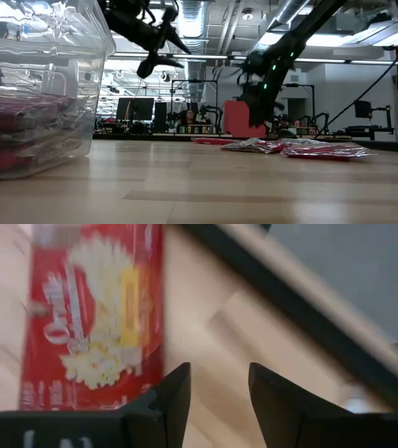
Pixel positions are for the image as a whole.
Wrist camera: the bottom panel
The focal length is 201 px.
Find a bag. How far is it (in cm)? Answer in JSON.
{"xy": [94, 323], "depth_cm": 15.4}
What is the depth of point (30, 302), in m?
0.155
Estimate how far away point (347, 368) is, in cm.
15.9
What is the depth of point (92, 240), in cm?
16.3
